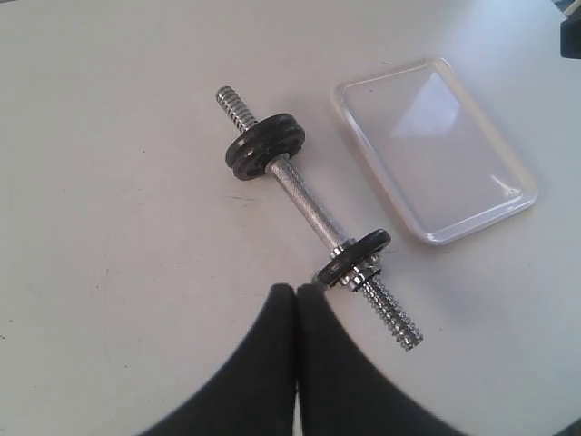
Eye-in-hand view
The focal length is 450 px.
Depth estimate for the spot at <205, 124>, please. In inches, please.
22.4
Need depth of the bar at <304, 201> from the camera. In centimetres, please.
48.1
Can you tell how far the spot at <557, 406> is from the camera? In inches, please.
17.8
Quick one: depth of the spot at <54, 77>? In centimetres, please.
56.9
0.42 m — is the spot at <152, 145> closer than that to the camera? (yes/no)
no
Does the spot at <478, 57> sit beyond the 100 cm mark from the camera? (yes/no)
no
